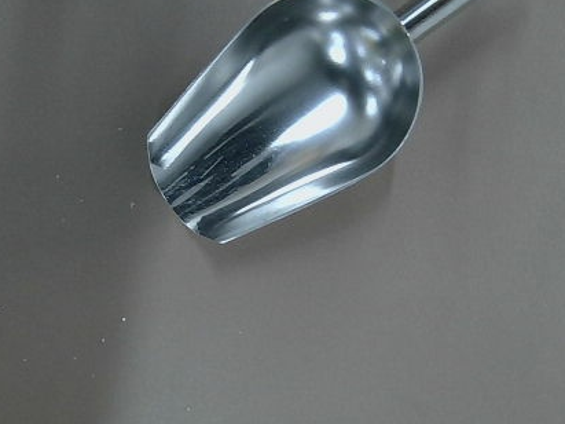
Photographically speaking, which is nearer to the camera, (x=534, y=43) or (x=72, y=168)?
(x=72, y=168)

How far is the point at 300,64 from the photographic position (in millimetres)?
330

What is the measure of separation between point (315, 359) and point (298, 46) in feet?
0.55

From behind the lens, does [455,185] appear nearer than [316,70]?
No

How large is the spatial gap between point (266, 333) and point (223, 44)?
0.533ft

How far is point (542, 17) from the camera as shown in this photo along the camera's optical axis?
373mm

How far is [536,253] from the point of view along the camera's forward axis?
0.37 m

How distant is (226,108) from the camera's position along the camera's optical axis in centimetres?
33.0

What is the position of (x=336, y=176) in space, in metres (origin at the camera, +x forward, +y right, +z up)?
(0.332, 0.027, 0.018)

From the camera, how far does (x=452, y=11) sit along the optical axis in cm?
32.7

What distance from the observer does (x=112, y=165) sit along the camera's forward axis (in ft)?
1.14

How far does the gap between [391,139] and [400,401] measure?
0.14 metres

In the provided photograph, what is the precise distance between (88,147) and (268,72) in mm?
108

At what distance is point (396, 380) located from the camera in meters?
0.36

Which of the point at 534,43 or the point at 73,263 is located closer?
the point at 73,263

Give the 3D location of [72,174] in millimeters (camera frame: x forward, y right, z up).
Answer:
(347, -117, 21)

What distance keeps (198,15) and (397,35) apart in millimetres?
110

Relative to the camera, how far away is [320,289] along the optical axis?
1.168 ft

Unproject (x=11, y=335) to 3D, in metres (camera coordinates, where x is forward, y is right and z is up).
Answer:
(0.340, -0.150, -0.068)

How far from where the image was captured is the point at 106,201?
1.140 ft

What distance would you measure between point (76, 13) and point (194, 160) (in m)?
0.11
